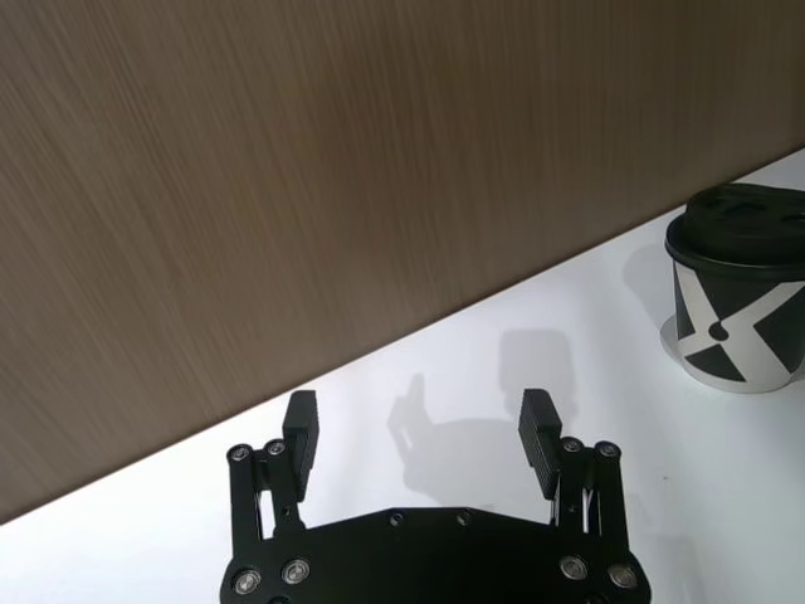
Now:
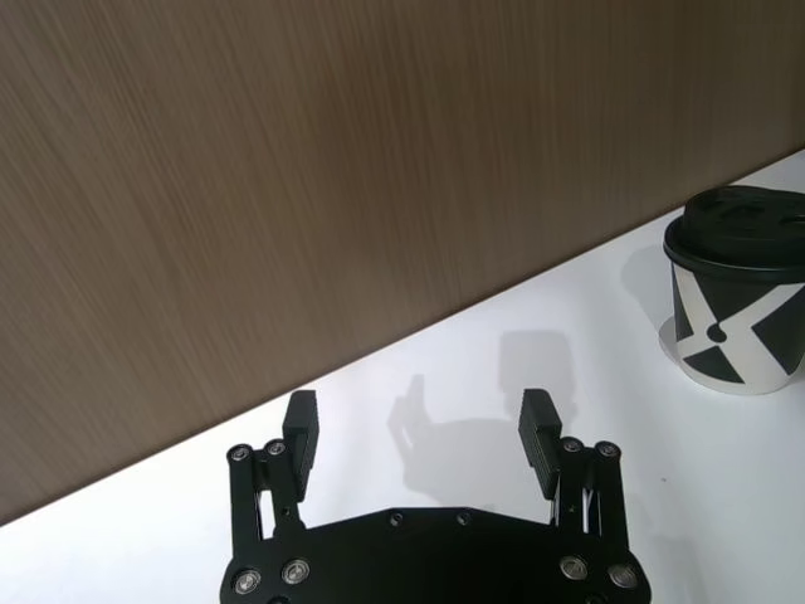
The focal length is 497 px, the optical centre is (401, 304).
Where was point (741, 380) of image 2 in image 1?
[743, 378]
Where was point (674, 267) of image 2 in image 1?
[676, 265]
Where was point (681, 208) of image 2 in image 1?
[682, 206]
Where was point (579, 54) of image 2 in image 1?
[580, 52]
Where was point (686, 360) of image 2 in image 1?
[687, 358]
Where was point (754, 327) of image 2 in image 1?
[756, 325]
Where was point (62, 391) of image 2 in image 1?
[63, 390]
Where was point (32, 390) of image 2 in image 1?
[33, 389]
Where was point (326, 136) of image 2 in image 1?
[326, 134]
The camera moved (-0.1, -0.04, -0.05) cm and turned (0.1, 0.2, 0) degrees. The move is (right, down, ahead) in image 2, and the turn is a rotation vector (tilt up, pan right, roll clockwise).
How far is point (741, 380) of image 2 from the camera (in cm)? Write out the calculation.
Match in image 1: (743, 378)
Lens distortion: small
Corrected for the turn = (743, 378) rotated by (-0.1, -0.2, 0) degrees = (741, 379)
Shift in y = 379 - 380 = -1 px, too small to triangulate
Estimated depth: about 28.9 cm
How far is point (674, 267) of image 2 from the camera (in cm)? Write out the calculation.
Match in image 1: (676, 265)
Lens distortion: small
Corrected for the turn = (676, 265) rotated by (-0.1, -0.2, 0) degrees = (674, 266)
Shift in y = 266 - 267 = -1 px, too small to triangulate
Estimated depth: about 28.4 cm
